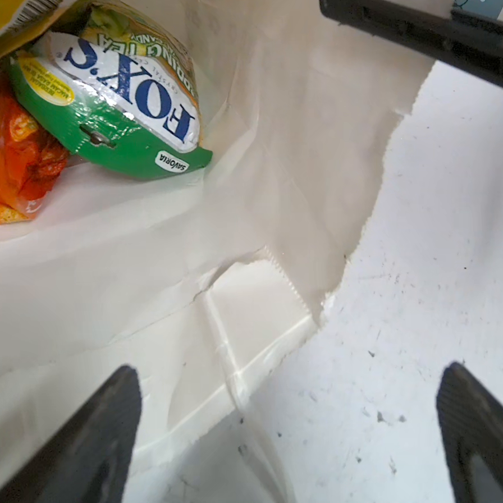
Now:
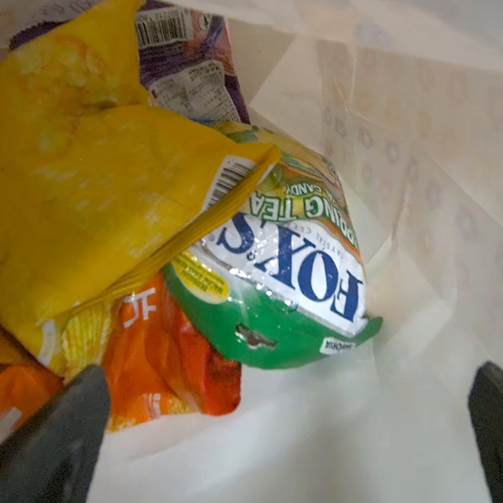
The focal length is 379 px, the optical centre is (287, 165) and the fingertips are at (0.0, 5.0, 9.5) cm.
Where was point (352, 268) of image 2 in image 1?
[186, 105]
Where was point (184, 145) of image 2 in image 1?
out of view
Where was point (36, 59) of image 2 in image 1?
out of view
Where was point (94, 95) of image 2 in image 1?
out of view
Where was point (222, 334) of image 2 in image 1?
[66, 131]
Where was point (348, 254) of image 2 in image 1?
[182, 93]
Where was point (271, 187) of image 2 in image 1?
[119, 34]
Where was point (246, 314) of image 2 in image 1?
[88, 116]
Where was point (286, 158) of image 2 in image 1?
[129, 12]
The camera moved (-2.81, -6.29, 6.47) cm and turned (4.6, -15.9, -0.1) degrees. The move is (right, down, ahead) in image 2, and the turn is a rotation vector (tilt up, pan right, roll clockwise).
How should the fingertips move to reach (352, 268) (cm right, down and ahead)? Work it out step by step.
Match in image 1: (186, 105)
Lens distortion: small, but non-square pixels can throw off triangulation
Depth ≈ 17.6 cm
Right of the camera ≈ 3.1 cm
Down from the camera ≈ 4.5 cm
From the fingertips = (right, down, depth) − fingertips = (3.1, 4.5, 17.6) − (0.0, 5.0, 9.5) = (3.1, -0.5, 8.1) cm
Between the fingers? no
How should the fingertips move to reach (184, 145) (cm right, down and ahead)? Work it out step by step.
Match in image 1: out of view, so can't triangulate
Depth ≈ 13.8 cm
Right of the camera = (x − centre x) × depth / focal length = (184 − 287) × 13.8 / 379 = -3.8 cm
Down from the camera = (y − centre y) × depth / focal length = (145 − 165) × 13.8 / 379 = -0.7 cm
From the fingertips = (right, down, depth) − fingertips = (-3.8, -0.7, 13.8) − (0.0, 5.0, 9.5) = (-3.8, -5.7, 4.3) cm
Between the fingers? no
